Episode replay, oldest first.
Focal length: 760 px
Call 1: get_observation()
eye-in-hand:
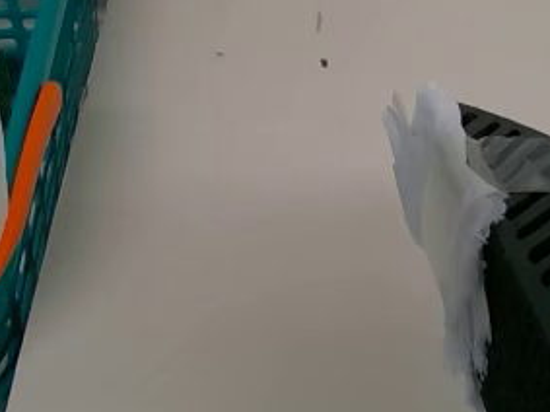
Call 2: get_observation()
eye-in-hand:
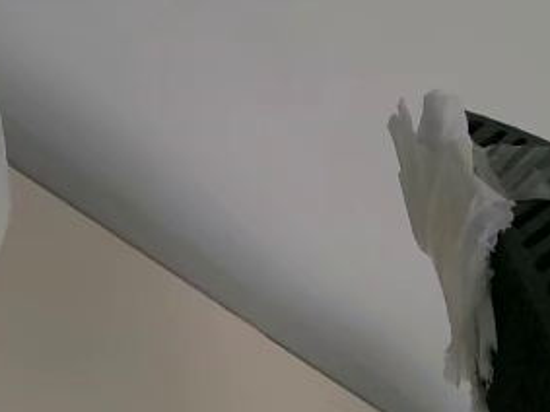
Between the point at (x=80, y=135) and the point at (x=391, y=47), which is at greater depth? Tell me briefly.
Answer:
Farther: the point at (x=80, y=135)
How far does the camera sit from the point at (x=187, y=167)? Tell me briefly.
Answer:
Depth: 567 mm.
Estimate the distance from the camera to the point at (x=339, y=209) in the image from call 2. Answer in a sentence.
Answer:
It's about 583 mm away.
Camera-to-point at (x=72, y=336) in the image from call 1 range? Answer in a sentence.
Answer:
The point at (x=72, y=336) in the image from call 1 sits about 330 mm away.
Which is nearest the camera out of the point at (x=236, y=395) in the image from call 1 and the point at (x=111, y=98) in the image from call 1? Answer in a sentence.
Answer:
The point at (x=236, y=395) in the image from call 1 is closest.
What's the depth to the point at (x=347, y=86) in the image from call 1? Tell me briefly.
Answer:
Somewhere near 413 mm.
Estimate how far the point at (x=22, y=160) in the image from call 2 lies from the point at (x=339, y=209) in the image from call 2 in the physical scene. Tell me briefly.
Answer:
Just about 244 mm.
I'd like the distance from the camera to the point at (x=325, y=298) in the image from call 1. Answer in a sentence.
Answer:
The camera is 342 mm from the point at (x=325, y=298) in the image from call 1.
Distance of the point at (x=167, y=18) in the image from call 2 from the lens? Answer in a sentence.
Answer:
Its depth is about 472 mm.
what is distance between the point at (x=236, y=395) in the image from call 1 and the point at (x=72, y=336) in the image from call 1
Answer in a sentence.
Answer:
It's about 75 mm.
